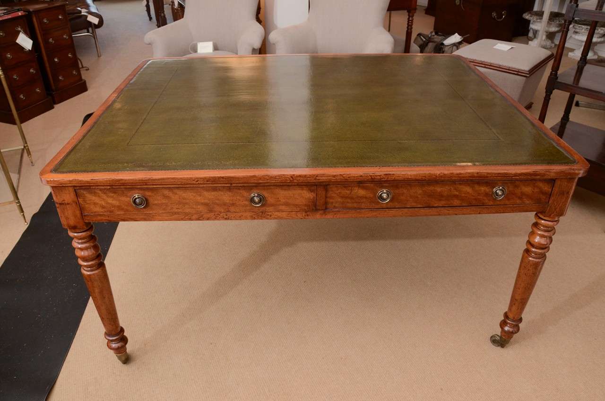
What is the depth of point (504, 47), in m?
3.789
